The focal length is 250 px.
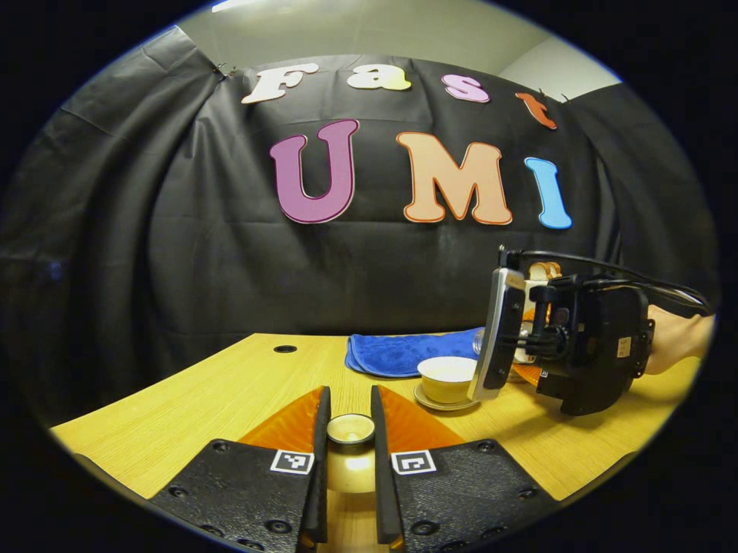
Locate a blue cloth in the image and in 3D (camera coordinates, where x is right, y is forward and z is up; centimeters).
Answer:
[399, 353], at (5.4, 40.4, -15.1)

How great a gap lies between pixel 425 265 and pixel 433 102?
66.1 cm

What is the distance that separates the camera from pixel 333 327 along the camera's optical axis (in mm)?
627

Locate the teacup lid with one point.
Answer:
(350, 428)

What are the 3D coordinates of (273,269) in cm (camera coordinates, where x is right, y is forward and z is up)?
(-24.9, 60.7, 2.0)

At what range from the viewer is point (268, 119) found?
0.594 metres

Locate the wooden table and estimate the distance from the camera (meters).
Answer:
(222, 392), 0.259 meters

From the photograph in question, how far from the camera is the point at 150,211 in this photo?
1.434 feet

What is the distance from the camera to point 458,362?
289 millimetres

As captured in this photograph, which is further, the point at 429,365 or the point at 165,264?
the point at 165,264

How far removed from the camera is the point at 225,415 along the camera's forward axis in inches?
7.93

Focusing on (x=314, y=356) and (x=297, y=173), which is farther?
(x=297, y=173)

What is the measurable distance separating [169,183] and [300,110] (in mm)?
479

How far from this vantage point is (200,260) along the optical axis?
551 millimetres

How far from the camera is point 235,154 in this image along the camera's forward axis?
1.927 ft

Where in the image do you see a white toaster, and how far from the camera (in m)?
[541, 273], 0.522 m

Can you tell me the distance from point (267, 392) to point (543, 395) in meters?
0.383

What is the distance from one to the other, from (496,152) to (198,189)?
928 mm

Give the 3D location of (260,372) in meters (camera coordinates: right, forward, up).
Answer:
(-0.179, 0.354, -0.182)

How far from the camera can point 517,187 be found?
2.105ft
